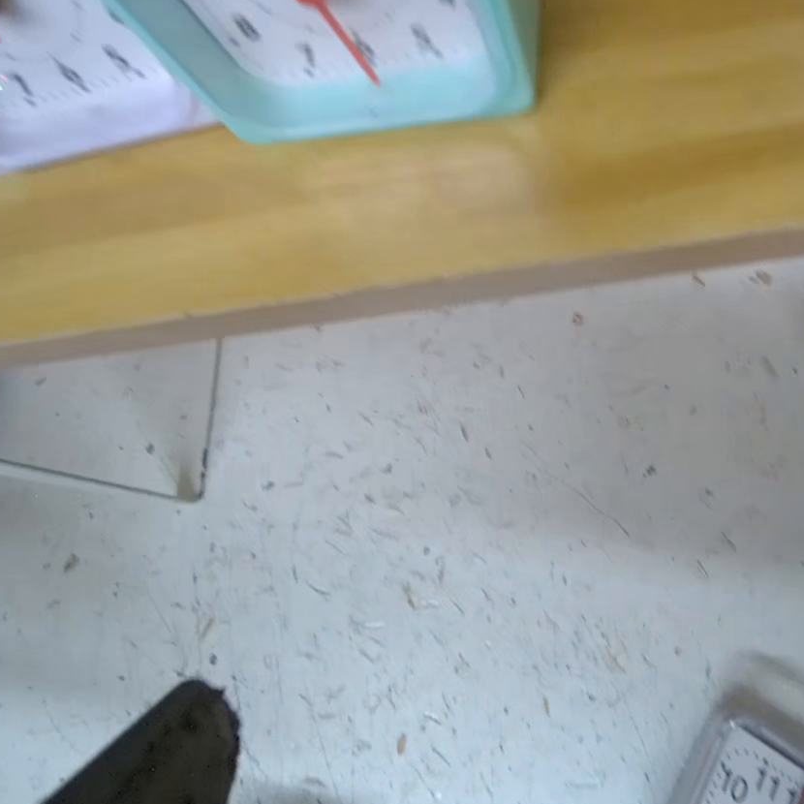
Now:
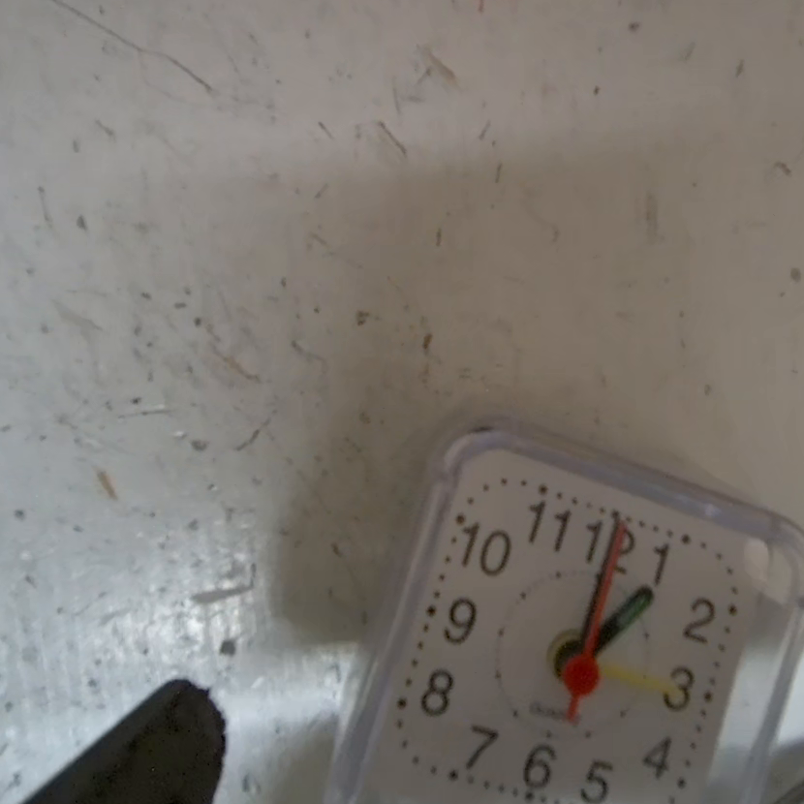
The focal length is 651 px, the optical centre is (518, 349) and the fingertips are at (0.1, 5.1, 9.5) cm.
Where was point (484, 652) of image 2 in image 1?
out of view
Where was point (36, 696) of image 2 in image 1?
out of view
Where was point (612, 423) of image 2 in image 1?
out of view
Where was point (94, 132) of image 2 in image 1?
[578, 543]
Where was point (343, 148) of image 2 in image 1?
[680, 569]
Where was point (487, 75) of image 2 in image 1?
[749, 548]
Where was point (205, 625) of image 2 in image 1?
[574, 801]
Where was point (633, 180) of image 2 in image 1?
out of view
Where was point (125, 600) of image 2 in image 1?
[540, 773]
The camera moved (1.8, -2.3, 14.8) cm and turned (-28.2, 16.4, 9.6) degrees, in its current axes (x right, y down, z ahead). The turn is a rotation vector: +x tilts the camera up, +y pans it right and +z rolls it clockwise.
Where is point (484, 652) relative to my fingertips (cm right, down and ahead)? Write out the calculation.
In image 1: out of view, so can't triangulate
Depth by eye ≈ 11.1 cm
Right of the camera ≈ -0.6 cm
Down from the camera ≈ 4.8 cm
From the fingertips = (right, down, depth) − fingertips = (-0.6, 4.8, 11.1) − (0.1, 5.1, 9.5) = (-0.7, -0.3, 1.6) cm
Between the fingers? no
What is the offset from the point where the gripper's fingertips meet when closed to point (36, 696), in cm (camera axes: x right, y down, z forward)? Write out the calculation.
In image 1: out of view, so can't triangulate
Depth by eye ≈ 11.5 cm
Right of the camera ≈ -8.6 cm
Down from the camera ≈ 5.7 cm
From the fingertips = (right, down, depth) − fingertips = (-8.6, 5.7, 11.5) − (0.1, 5.1, 9.5) = (-8.7, 0.6, 2.0) cm
Between the fingers? no
